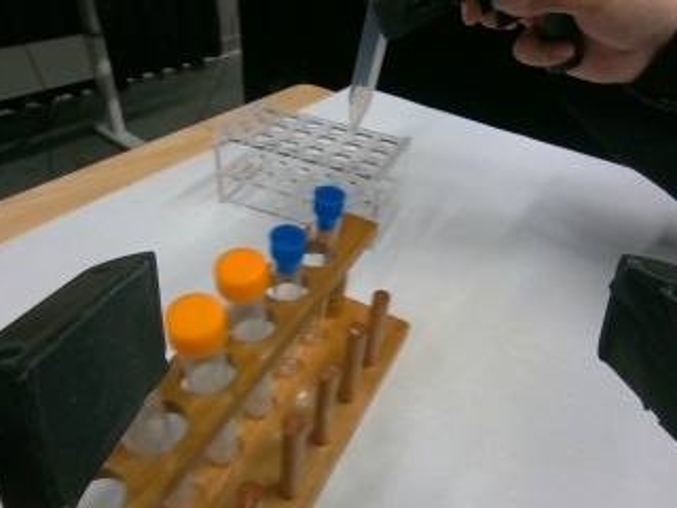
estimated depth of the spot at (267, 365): 20 cm
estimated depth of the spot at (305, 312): 22 cm
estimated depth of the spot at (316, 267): 24 cm
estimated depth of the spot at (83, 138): 178 cm
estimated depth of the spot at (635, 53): 30 cm
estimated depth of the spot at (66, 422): 6 cm
